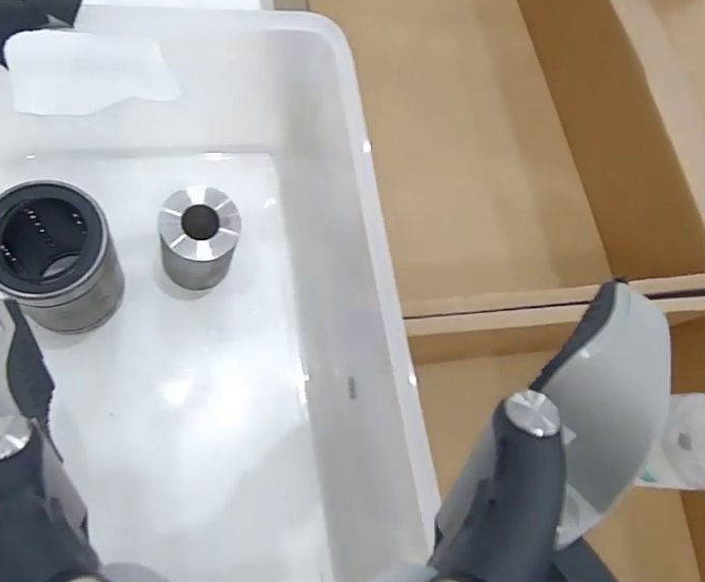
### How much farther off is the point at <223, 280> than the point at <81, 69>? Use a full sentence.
Depth-wise, the point at <223, 280> exceeds the point at <81, 69> by 7 cm.

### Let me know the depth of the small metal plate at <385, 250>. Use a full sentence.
I can't answer that: there isn't a small metal plate in the photo.

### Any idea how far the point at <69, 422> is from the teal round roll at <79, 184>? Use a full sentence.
I don't see a teal round roll.

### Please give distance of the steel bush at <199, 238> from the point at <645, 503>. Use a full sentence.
The steel bush at <199, 238> and the point at <645, 503> sit about 30 cm from each other.

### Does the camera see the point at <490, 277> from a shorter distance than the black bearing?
no

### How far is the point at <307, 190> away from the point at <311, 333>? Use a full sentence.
The vector from the point at <307, 190> to the point at <311, 333> has a length of 8 cm.

